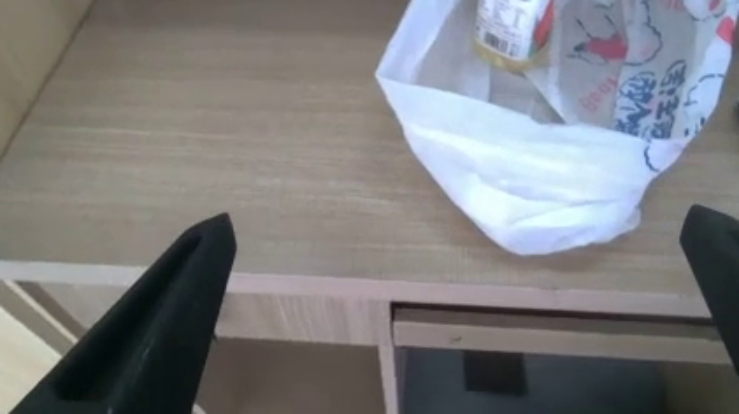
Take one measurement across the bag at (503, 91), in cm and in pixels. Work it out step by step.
True size ≈ 22.9 cm
Opposite edges: (383, 91), (718, 91)
Size in pixels = 718 - 383 = 335 px
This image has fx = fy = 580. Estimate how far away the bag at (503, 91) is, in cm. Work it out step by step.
Distance from the camera = focal length · true size / size in pixels = 580 · 22.9 / 335 = 39.6 cm
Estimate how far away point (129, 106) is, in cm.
49.1
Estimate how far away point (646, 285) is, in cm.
40.2
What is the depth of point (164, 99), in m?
0.496
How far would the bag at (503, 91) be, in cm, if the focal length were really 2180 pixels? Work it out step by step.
Distance from the camera = focal length · true size / size in pixels = 2180 · 22.9 / 335 = 149.0 cm
